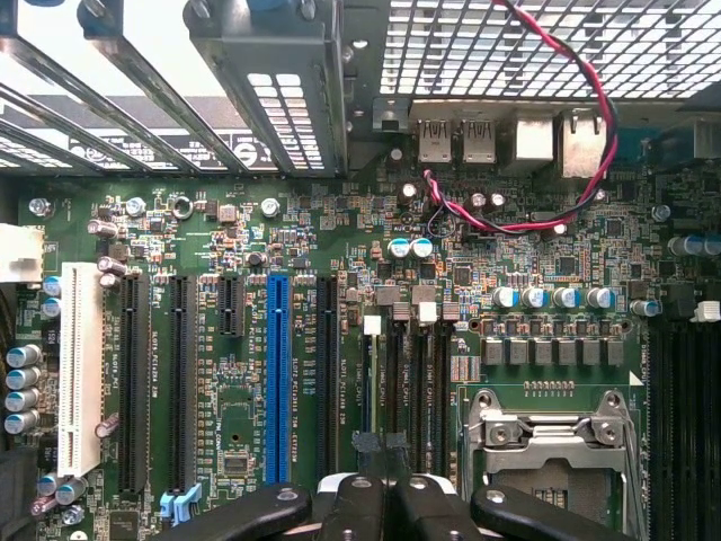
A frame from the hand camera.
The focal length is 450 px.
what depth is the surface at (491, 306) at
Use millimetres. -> Roughly 193 millimetres.
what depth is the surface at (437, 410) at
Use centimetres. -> Roughly 18.9 centimetres.
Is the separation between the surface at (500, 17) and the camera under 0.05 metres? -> No.
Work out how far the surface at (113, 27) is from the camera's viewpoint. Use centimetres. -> Roughly 8.5 centimetres.
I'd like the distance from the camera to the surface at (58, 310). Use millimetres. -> Roughly 182 millimetres.
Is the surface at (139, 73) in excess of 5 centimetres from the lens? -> Yes.
